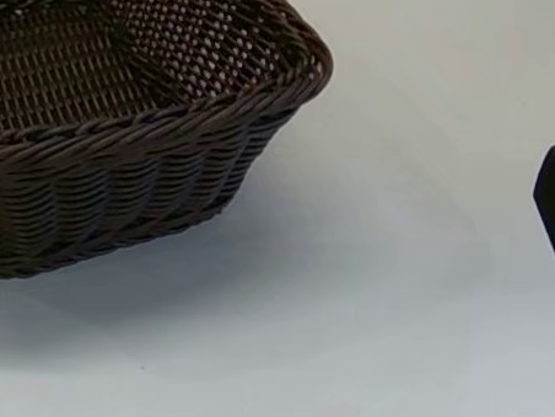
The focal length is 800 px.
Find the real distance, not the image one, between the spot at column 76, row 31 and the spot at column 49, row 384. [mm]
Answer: 304 mm
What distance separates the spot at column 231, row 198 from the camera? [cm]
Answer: 40.5 cm
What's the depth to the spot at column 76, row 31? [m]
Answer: 0.544 m
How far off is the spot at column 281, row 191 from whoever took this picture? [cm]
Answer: 43.7 cm
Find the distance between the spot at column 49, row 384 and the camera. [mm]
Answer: 318 mm
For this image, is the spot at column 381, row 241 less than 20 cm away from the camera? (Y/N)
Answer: N
